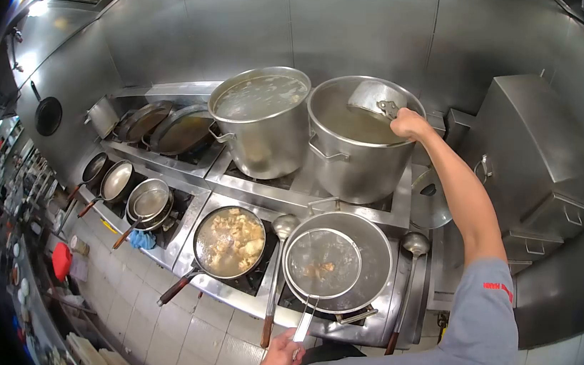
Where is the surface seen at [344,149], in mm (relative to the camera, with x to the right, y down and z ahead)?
(140, -88, 564)

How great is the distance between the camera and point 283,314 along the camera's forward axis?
66.6 centimetres

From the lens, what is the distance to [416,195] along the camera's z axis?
32.15 inches

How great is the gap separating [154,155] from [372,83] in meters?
1.112

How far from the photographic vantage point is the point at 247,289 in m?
0.713

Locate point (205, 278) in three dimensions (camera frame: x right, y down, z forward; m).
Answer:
(-0.345, 0.378, 0.760)

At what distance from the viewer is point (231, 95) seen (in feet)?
2.484

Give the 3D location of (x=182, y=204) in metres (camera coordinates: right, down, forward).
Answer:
(-0.541, 0.113, 0.982)

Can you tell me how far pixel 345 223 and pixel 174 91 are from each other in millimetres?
1212

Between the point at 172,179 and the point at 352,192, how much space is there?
2.950 feet

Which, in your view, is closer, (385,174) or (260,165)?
(385,174)

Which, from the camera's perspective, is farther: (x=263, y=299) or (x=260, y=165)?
(x=260, y=165)

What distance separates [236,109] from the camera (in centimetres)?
69.6

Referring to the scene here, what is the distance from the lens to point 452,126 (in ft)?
2.297

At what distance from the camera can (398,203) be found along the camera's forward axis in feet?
2.447

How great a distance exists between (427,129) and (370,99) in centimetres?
25.8

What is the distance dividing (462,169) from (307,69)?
2.459 feet

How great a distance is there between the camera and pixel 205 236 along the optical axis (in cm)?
75.9

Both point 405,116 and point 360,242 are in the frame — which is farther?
point 360,242

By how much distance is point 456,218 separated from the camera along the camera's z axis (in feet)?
0.976

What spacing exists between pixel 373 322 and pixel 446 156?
0.601 metres
